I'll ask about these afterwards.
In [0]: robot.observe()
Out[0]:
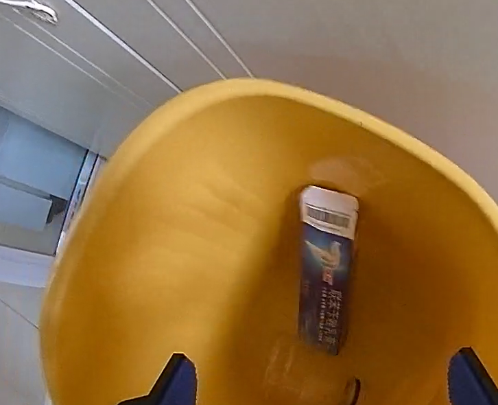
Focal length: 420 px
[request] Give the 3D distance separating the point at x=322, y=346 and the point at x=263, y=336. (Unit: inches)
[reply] 2.1
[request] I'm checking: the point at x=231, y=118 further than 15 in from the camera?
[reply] Nope
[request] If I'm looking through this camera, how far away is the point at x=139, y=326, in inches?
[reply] 10.7
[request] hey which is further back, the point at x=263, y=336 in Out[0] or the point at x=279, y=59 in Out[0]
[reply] point at x=263, y=336 in Out[0]
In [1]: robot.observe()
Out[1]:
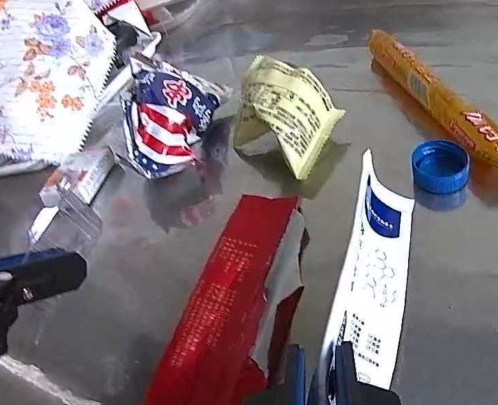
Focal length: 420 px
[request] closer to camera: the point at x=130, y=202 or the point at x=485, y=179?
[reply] point at x=485, y=179
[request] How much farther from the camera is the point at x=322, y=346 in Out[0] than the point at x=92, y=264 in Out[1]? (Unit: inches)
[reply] 3.0
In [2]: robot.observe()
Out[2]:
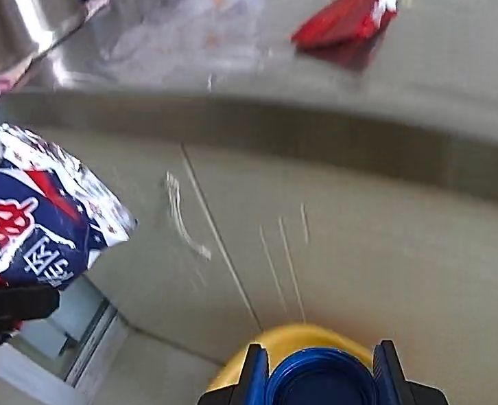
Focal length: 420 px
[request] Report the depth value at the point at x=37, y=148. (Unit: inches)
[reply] 7.3
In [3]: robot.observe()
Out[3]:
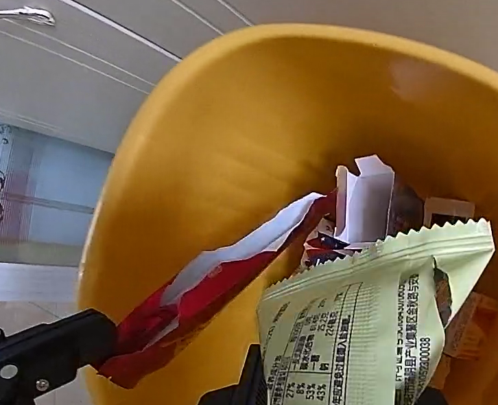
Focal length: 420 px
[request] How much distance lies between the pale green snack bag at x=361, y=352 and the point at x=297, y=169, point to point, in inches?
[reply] 7.7
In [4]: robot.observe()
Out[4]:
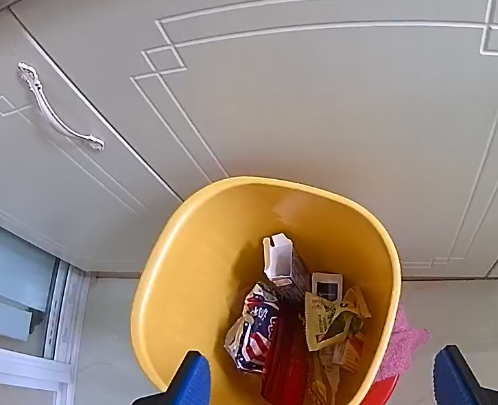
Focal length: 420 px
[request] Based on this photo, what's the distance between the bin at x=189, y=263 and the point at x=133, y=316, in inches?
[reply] 3.2
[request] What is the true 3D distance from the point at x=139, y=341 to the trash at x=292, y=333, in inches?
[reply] 7.5
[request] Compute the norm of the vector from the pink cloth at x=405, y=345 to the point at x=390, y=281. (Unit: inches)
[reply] 10.4
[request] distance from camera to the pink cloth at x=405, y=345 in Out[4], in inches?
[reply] 20.4
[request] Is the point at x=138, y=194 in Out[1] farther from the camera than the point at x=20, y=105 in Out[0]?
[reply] Nope
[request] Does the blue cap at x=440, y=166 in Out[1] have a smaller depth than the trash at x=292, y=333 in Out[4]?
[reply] Yep
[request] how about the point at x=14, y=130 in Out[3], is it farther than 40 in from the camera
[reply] Nope
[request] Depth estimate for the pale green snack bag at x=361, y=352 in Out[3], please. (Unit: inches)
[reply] 3.1
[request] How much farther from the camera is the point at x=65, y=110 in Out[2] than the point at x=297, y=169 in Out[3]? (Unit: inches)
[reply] 3.6
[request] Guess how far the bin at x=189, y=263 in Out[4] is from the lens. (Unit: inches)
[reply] 16.2
